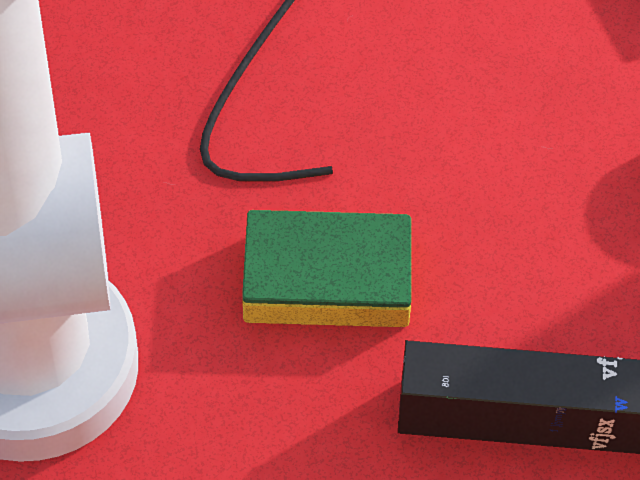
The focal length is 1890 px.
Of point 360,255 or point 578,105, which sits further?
point 578,105

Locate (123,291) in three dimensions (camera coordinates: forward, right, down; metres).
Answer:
(1.217, -0.127, 0.033)

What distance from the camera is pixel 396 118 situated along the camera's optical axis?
4.265 ft

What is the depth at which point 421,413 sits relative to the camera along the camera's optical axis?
1.14 m

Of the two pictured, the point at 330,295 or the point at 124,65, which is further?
the point at 124,65

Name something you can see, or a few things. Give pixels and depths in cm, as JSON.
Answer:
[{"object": "sponge", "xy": [327, 268], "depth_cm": 119.3}]

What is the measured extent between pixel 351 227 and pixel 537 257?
4.98 inches

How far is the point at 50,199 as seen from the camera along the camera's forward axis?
1.01 metres

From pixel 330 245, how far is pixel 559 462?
0.20m

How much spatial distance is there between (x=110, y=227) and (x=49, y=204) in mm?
233

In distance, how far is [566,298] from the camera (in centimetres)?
121.9

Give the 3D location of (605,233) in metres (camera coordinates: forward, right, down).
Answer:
(1.248, 0.189, -0.004)

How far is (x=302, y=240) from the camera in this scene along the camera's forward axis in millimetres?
1205

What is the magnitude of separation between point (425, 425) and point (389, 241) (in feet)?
0.42

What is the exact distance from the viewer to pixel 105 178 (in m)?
1.27

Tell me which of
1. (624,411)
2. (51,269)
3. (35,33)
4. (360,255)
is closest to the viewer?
(35,33)

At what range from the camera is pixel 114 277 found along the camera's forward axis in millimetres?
1223

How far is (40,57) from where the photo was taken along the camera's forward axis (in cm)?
96.5
